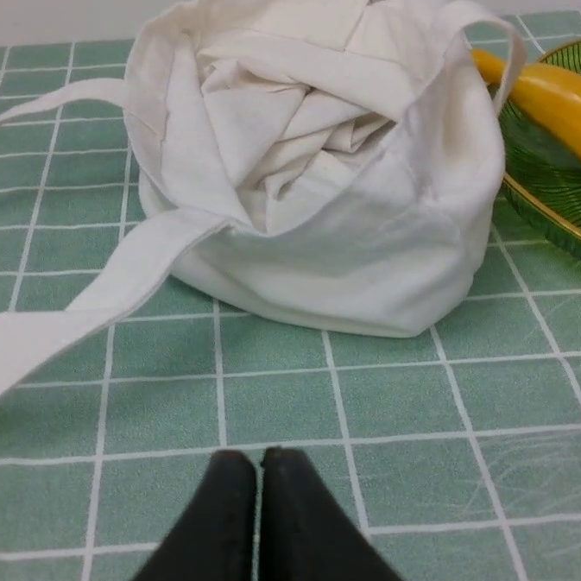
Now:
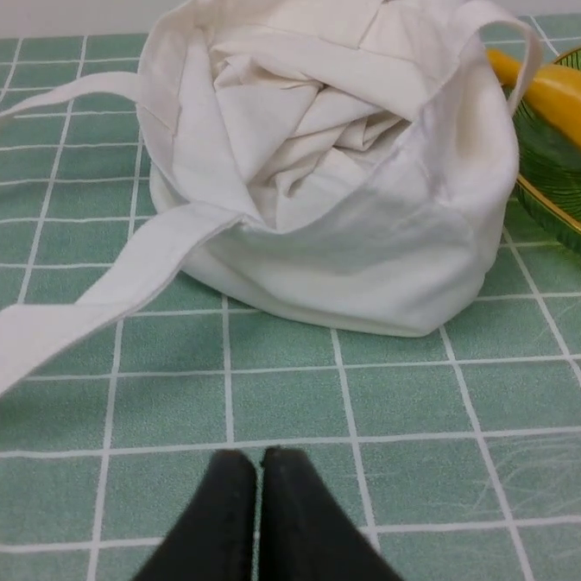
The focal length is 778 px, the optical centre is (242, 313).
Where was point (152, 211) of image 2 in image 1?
[141, 216]
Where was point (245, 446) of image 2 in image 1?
[242, 448]
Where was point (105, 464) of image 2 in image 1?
[98, 469]
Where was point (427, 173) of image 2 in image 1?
[413, 174]
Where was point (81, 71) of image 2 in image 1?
[69, 78]
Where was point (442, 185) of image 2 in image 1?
[428, 185]
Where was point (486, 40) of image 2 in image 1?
[471, 40]
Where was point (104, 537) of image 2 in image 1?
[97, 543]
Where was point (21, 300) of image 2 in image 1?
[12, 308]
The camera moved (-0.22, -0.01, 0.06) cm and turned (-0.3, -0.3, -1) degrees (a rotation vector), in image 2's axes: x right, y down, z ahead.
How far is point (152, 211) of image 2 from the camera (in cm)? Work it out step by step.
In image 1: (141, 216)
Lens distortion: small
Corrected for the turn = (141, 216) rotated by (0.3, 0.3, 1) degrees = (147, 210)
Shift in x = 147 − 152 = -5 px, too small to triangulate
Estimated depth ≈ 41.5 cm
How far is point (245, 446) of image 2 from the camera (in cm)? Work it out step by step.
In image 1: (242, 448)
Lens distortion: small
Corrected for the turn = (242, 448) rotated by (0.3, 0.3, 1) degrees = (244, 444)
Shift in y = 444 − 446 = -2 px, too small to triangulate
Estimated depth ≈ 29.7 cm
